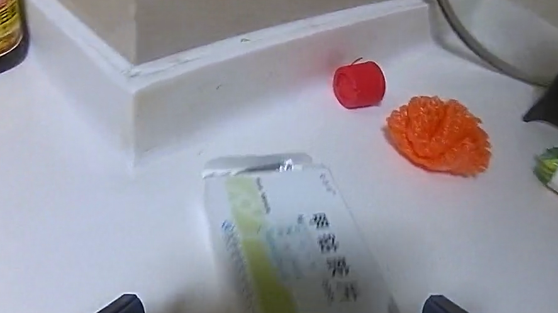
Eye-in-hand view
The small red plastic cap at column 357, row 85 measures 0.041 meters across.
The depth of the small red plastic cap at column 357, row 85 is 0.340 meters.
